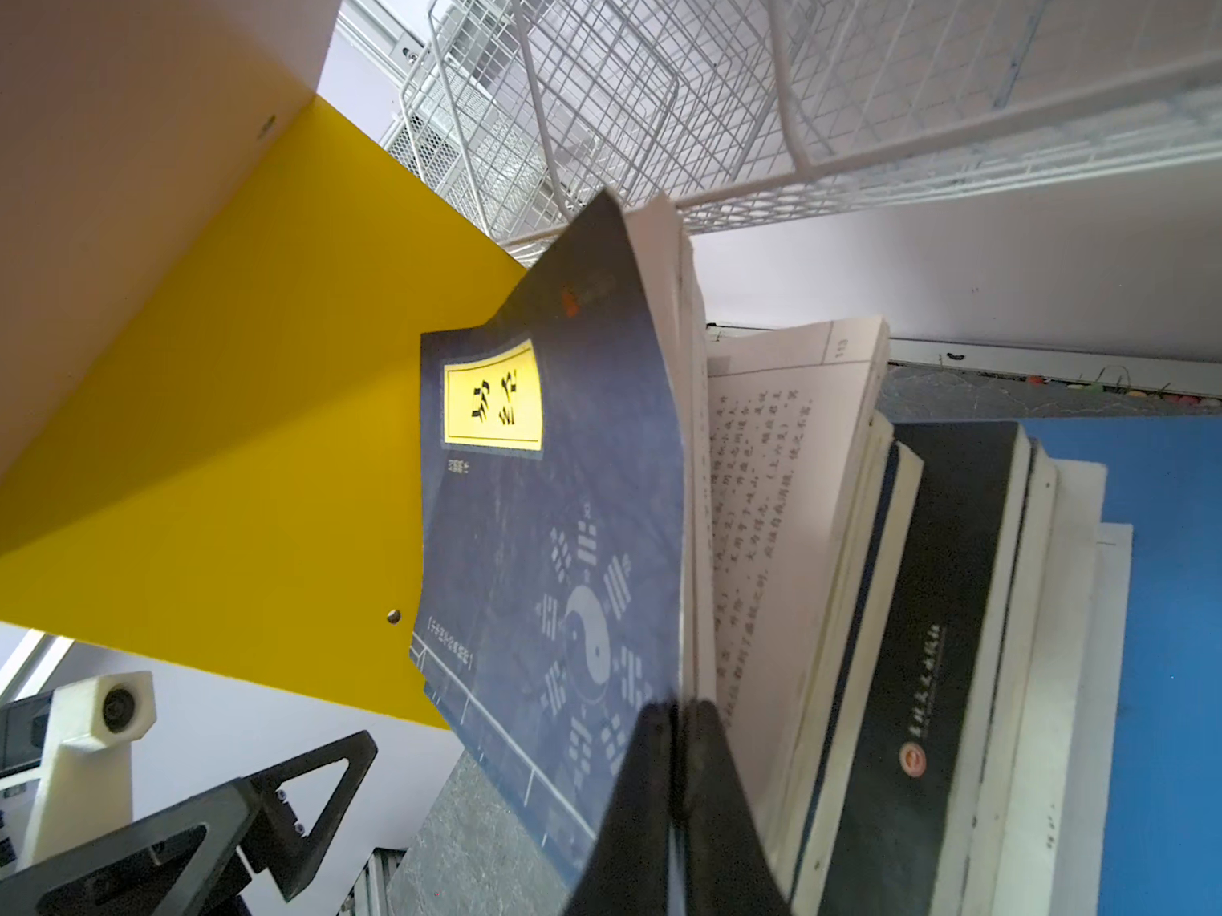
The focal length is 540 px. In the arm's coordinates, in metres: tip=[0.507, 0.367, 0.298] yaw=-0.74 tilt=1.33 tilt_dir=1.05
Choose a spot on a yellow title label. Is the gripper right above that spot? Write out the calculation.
Yellow title label: pixel (493, 394)
Where the gripper would land: (801, 780)
Gap right in the image ≈ -0.049 m
Gap up in the image ≈ 0.098 m
Image right, in the arm's axes = (cos(yaw), sin(yaw)) = (cos(-0.74), sin(-0.74)) = (0.738, -0.674)
Image up, in the arm's axes = (-sin(yaw), cos(yaw)) = (0.674, 0.738)
Move = gap right × image right + gap up × image up = -0.049 × (0.738, -0.674) + 0.098 × (0.674, 0.738) = (0.030, 0.105) m
New position = tip + move = (0.507, 0.367) + (0.030, 0.105) = (0.537, 0.472) m
Length of the move = √(0.030² + 0.105²) = 0.109 m
Lined up (within 0.02 m)? 0.109 ≥ 0.02, so no
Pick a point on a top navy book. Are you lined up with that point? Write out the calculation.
Top navy book: pixel (552, 544)
Where the gripper would land: (801, 780)
Gap right in the image ≈ -0.029 m
Gap up in the image ≈ 0.045 m
Image right, in the arm's axes = (cos(yaw), sin(yaw)) = (cos(-0.74), sin(-0.74)) = (0.738, -0.674)
Image up, in the arm's axes = (-sin(yaw), cos(yaw)) = (0.674, 0.738)
Move = gap right × image right + gap up × image up = -0.029 × (0.738, -0.674) + 0.045 × (0.674, 0.738) = (0.009, 0.053) m
New position = tip + move = (0.507, 0.367) + (0.009, 0.053) = (0.516, 0.420) m
Length of the move = √(0.009² + 0.053²) = 0.054 m
Lined up (within 0.02 m)? 0.054 ≥ 0.02, so no
